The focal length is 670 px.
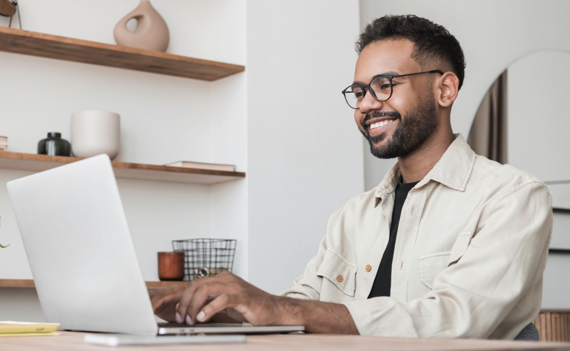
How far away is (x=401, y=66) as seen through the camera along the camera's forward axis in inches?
68.3

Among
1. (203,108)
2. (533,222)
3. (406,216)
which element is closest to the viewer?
(533,222)

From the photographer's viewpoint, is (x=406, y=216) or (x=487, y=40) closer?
(x=406, y=216)

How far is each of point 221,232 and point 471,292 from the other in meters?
1.82

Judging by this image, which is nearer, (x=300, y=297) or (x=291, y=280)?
(x=300, y=297)

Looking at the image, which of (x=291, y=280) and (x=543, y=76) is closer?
(x=291, y=280)

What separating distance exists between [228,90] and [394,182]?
135cm

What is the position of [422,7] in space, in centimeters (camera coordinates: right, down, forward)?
(71, -87, 346)

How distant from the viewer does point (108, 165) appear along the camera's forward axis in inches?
36.2

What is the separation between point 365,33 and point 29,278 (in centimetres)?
160

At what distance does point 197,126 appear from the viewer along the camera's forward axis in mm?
3086

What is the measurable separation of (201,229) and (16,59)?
1049 mm

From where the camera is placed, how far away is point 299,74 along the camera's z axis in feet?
9.80

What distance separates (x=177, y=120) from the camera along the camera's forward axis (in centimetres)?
304

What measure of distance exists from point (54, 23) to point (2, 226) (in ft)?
2.84

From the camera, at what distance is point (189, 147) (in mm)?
3049

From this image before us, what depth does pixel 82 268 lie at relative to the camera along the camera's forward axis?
1.06 m

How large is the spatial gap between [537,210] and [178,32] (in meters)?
2.12

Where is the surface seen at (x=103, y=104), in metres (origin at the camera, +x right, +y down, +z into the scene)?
(-0.77, -0.30, 2.86)

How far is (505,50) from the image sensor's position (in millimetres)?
3617

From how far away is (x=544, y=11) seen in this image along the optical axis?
3.78 metres

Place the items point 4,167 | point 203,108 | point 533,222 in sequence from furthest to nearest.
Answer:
point 203,108 > point 4,167 > point 533,222

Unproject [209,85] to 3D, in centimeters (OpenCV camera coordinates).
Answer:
(-35, -42, 314)
